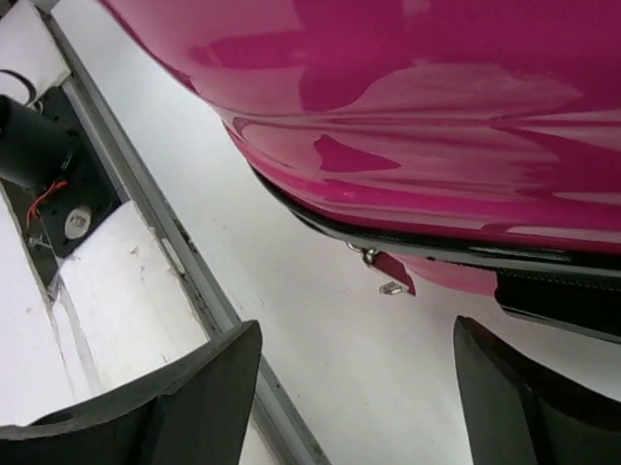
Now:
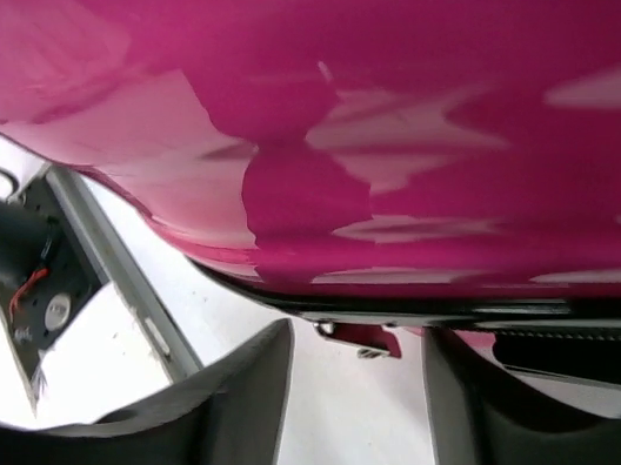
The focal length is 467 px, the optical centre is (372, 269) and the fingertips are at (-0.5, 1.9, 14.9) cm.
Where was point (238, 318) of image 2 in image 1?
[255, 247]
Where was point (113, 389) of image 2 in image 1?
[130, 299]
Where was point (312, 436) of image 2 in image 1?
[317, 357]
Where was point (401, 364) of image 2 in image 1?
[415, 302]
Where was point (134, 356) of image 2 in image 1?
[152, 272]
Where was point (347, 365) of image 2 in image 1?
[364, 299]
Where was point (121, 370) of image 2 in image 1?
[139, 283]
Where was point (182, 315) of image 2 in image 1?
[200, 239]
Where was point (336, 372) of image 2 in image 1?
[348, 305]
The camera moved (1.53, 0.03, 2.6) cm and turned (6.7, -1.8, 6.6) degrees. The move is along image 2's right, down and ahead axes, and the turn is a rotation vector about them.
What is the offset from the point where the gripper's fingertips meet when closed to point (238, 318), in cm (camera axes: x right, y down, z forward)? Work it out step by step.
In image 1: (255, 247)
Lens distortion: small
Corrected for the turn = (255, 247) rotated by (-6.7, 1.8, -6.6) degrees = (272, 314)
Shift in x = 272 − 238 = 34 px
Pixels from centre = 272 − 372 = -100 px
Depth = (focal length × move right − pixels from centre × move ahead) / shift = (467 × 1.53 − (-100) × 2.6) / 34 = (714.51 − (-260)) / 34 = 974.51 / 34 = 28.7 cm
Right of the camera = (x − centre x) × depth / focal length = (238 − 372) × 28.7 / 467 = -8.2 cm
Down from the camera = (y − centre y) × depth / focal length = (318 − 269) × 28.7 / 467 = 3.0 cm
Offset = (right, down, depth) − fingertips = (-8.2, 3.0, 28.7) − (-0.5, 1.9, 14.9) = (-7.7, 1.1, 13.8) cm
Is that point where the fingertips would close? no
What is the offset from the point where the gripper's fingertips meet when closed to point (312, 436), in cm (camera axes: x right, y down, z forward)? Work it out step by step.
In image 1: (317, 357)
Lens distortion: small
Corrected for the turn = (317, 357) rotated by (-6.7, 1.8, -6.6) degrees = (344, 420)
Shift in x = 344 − 312 = 32 px
Pixels from centre = 344 − 372 = -28 px
Depth = (focal length × move right − pixels from centre × move ahead) / shift = (467 × 1.53 − (-28) × 2.6) / 32 = (714.51 − (-72.8)) / 32 = 787.31 / 32 = 24.6 cm
Right of the camera = (x − centre x) × depth / focal length = (312 − 372) × 24.6 / 467 = -3.2 cm
Down from the camera = (y − centre y) × depth / focal length = (436 − 269) × 24.6 / 467 = 8.8 cm
Offset = (right, down, depth) − fingertips = (-3.2, 8.8, 24.6) − (-0.5, 1.9, 14.9) = (-2.7, 6.9, 9.7) cm
Is that point where the fingertips would close? no
